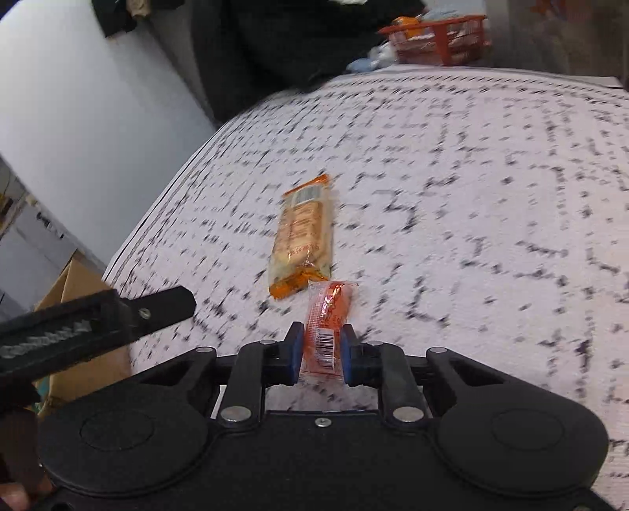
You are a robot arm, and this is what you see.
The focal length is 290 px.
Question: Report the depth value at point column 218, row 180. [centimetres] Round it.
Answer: 36 centimetres

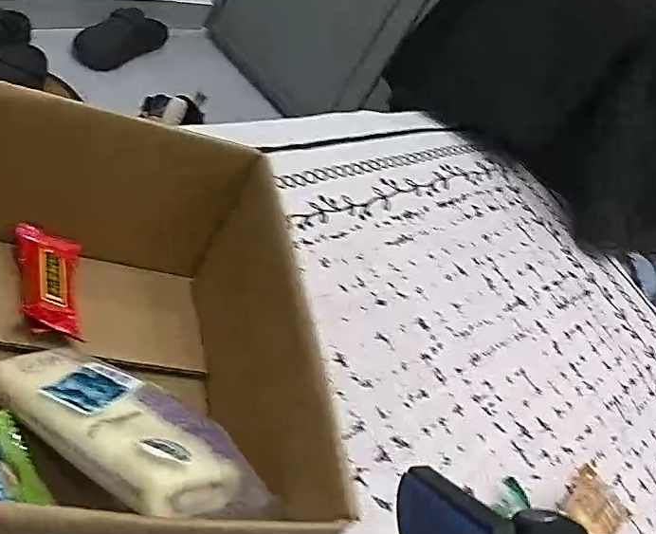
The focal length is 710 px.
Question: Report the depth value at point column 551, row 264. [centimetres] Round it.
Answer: 60 centimetres

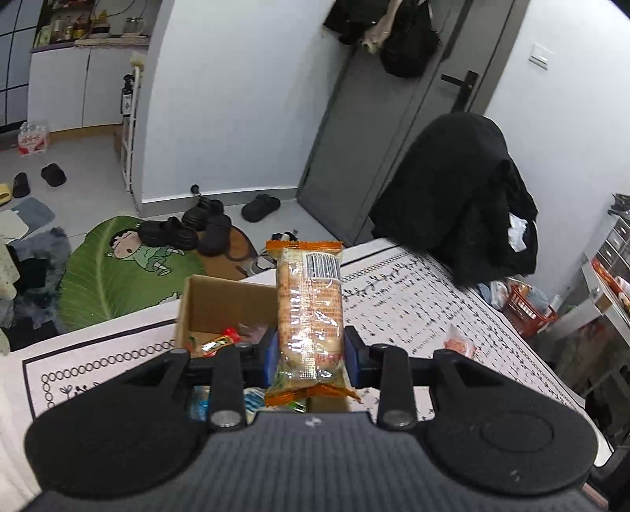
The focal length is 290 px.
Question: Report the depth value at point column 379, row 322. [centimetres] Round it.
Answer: 46 centimetres

